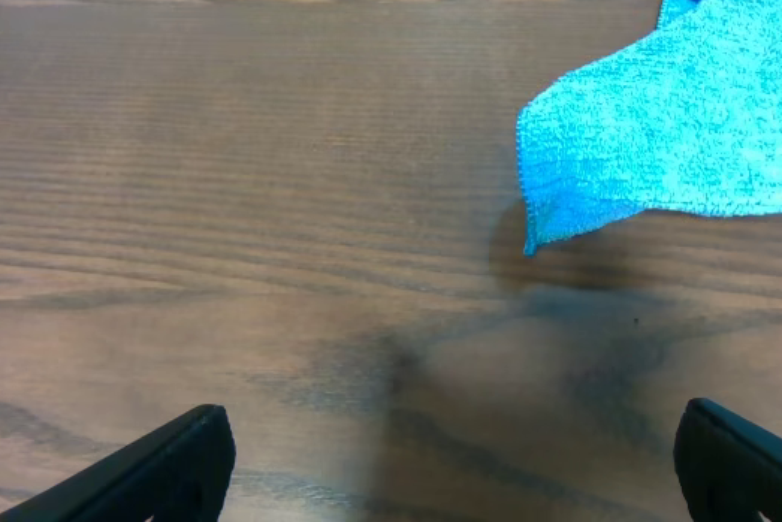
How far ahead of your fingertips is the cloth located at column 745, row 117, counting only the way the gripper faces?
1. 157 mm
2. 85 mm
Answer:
1. 157 mm
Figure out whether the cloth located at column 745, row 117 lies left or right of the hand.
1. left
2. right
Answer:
2. right
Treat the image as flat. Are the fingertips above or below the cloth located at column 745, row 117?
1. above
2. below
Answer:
2. below
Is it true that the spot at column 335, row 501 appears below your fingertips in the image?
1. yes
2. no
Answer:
1. yes
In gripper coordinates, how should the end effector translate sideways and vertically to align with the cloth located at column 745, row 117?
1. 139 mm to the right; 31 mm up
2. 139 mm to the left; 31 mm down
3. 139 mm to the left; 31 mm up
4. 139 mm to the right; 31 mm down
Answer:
1. 139 mm to the right; 31 mm up
